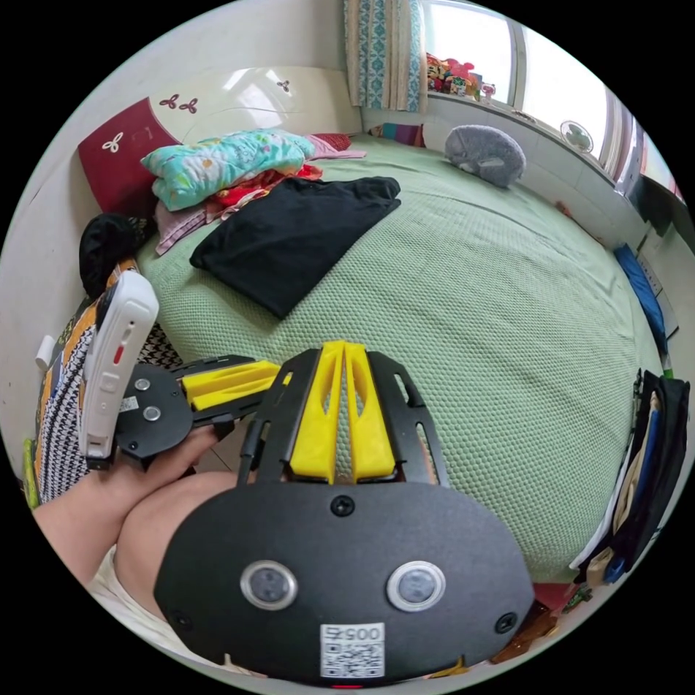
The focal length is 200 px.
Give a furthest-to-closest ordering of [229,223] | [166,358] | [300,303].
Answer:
1. [166,358]
2. [229,223]
3. [300,303]

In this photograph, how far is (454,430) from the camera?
18.5 centimetres

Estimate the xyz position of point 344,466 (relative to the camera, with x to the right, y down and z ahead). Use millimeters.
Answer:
(-3, 120, 185)

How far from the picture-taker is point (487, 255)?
31.9cm

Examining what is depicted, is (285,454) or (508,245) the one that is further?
(508,245)

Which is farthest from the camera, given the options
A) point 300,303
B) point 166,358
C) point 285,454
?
point 166,358

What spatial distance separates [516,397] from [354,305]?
24.4cm

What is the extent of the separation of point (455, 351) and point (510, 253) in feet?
1.000

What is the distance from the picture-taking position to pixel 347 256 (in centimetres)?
31.3

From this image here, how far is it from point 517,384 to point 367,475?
26.0cm

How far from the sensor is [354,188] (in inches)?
15.12

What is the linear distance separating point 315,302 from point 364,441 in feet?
0.784

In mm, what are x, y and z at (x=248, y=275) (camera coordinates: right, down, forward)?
(-158, -116, 293)

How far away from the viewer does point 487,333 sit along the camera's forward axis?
242 mm

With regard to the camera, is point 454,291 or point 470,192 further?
point 470,192

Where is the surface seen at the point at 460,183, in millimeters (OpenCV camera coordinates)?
(433, -625, 558)

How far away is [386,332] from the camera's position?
251mm

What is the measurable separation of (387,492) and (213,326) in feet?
1.093

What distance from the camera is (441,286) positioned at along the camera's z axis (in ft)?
0.926

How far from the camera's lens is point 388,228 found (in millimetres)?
349

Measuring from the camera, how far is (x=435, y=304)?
0.878 feet

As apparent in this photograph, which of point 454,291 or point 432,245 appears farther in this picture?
point 432,245
